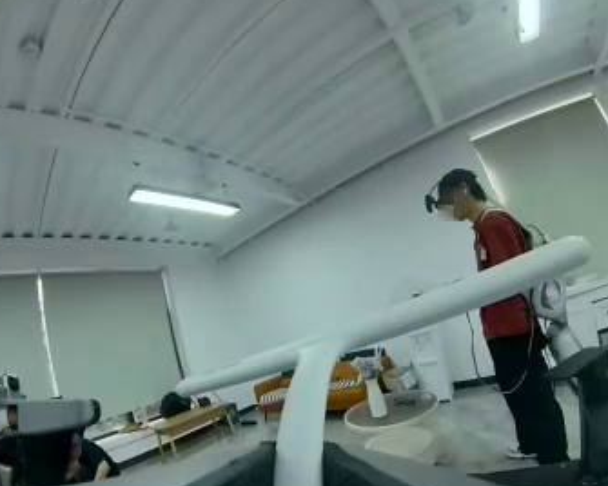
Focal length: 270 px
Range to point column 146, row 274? 3.76 m
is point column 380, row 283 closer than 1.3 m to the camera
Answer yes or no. no
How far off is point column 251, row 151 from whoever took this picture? 2.82 m
